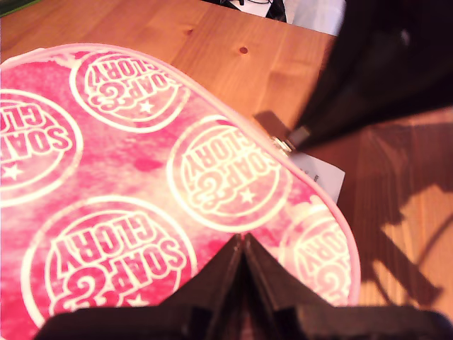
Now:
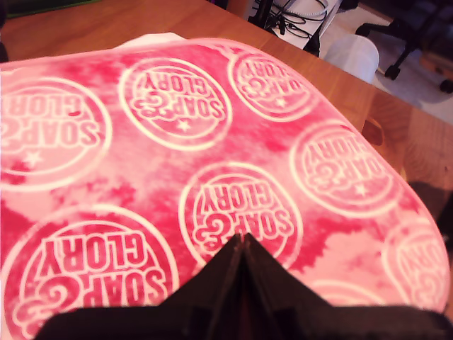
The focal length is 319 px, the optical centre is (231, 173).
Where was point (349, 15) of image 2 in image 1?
out of view
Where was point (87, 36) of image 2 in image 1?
[15, 47]
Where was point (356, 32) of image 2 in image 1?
out of view
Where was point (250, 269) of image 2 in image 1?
on the gripper
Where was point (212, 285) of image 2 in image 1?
on the gripper
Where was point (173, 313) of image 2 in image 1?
on the gripper
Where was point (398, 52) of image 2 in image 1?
out of view
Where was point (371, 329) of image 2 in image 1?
on the gripper
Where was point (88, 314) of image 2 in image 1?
on the gripper
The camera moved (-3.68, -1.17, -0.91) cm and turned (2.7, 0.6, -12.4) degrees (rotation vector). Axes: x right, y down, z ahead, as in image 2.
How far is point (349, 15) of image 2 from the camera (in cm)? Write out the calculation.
Same point in image 1: out of view, so can't triangulate
Depth by eye ~ 218.4 cm
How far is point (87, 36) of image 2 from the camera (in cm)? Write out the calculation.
Same point in image 1: (15, 47)
Lens distortion: small
Corrected for the turn = (15, 47) rotated by (-2.7, -0.6, 12.4) degrees = (45, 20)
Parallax in x = 45 - 87 = -42 px
Pixels from centre = 45 - 231 = -186 px
Depth = (focal length * move right - pixels from centre * move ahead) / parallax = (319 * (-3.68) - (-186) * (-0.91)) / (-42) = (-1173.92 - 169.26) / (-42) = -1343.18 / (-42) = 32.0 cm
